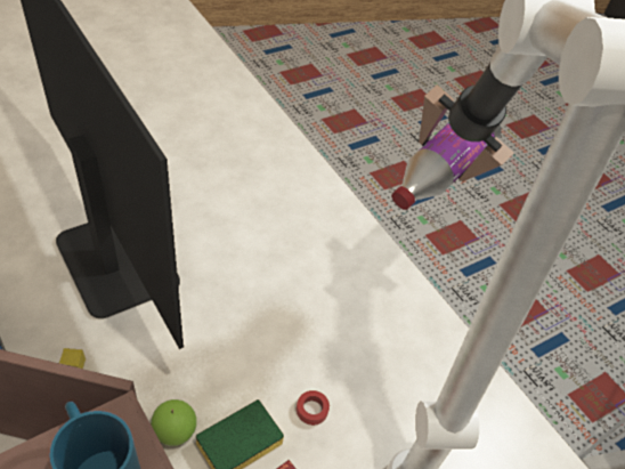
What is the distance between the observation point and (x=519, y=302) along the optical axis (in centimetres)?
61.2

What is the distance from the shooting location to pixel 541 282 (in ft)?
1.958

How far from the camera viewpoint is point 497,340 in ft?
2.134

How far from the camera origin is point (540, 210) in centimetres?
54.6

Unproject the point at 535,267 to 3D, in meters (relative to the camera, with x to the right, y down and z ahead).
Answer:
(0.201, 0.030, 0.580)

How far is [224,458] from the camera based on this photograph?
905 mm

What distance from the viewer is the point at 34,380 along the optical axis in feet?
2.480

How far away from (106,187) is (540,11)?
651 mm

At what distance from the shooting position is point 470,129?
29.63 inches

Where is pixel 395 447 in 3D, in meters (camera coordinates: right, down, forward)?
(0.129, 0.334, 0.980)

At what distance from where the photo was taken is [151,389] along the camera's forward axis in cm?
99.7

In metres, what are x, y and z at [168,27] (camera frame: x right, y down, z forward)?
(-0.379, -0.538, 1.688)

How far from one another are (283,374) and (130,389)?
14.04 inches

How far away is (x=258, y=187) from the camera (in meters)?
1.331
